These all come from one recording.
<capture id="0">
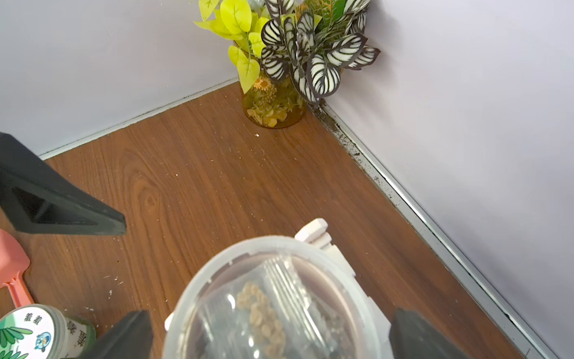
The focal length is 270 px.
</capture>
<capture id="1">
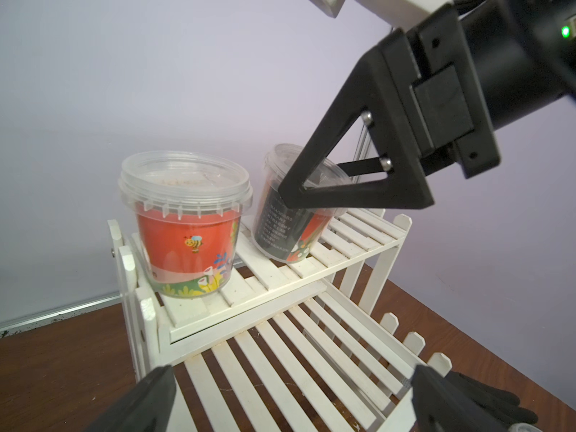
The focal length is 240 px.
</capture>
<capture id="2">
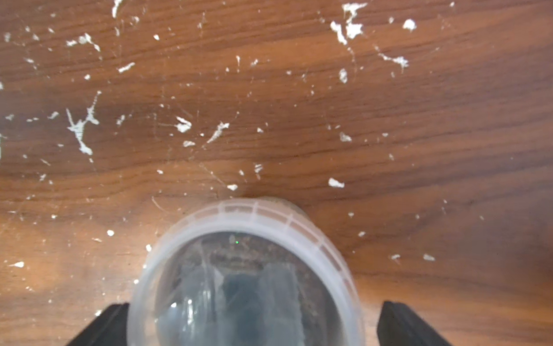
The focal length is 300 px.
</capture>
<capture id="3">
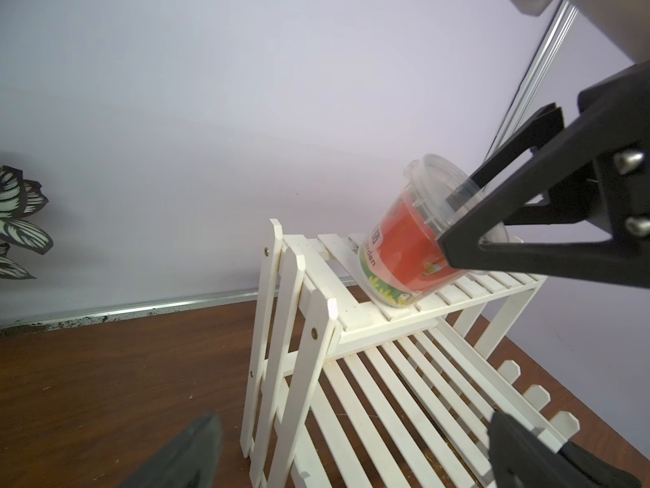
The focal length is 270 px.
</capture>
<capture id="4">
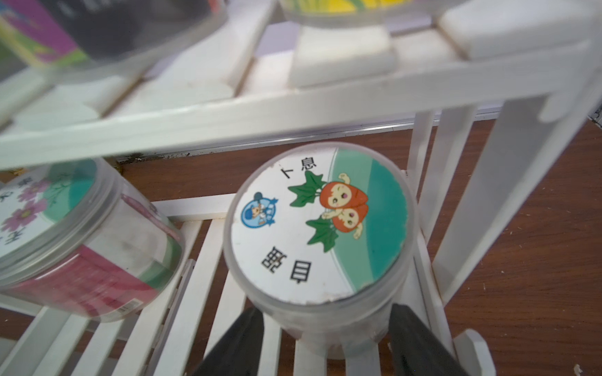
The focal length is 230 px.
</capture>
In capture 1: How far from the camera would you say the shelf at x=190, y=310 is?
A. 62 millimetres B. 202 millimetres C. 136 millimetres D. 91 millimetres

C. 136 millimetres

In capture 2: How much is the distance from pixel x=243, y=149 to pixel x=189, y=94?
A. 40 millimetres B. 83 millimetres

A. 40 millimetres

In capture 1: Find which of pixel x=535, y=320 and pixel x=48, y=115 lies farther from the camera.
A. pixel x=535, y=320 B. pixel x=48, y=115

A. pixel x=535, y=320

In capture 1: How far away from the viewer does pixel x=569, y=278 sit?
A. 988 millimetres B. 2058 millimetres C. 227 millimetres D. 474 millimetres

D. 474 millimetres

